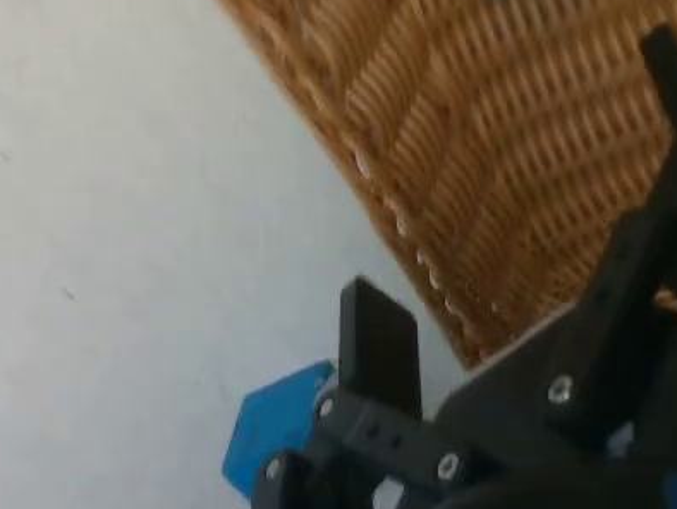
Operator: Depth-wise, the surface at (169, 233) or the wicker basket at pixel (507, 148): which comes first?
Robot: The wicker basket at pixel (507, 148)
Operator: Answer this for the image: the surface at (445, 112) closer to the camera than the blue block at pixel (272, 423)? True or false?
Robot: True
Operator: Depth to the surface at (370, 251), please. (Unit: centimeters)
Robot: 43.3cm
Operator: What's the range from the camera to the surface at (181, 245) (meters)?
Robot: 0.445m
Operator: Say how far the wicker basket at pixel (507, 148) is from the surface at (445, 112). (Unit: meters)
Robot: 0.029m
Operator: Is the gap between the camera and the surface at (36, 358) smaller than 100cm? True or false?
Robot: True
